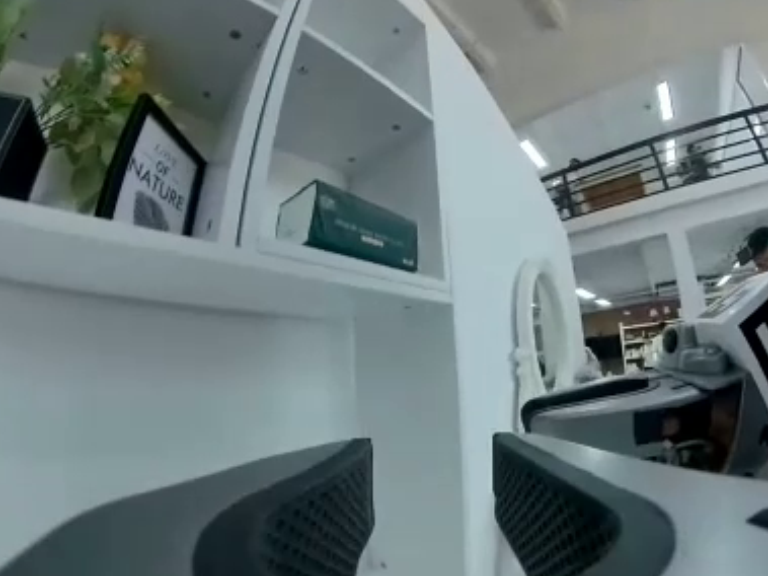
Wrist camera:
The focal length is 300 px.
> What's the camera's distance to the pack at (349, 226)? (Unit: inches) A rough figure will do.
Close to 13 in.
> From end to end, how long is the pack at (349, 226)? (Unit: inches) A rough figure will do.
It comes to about 7 in.
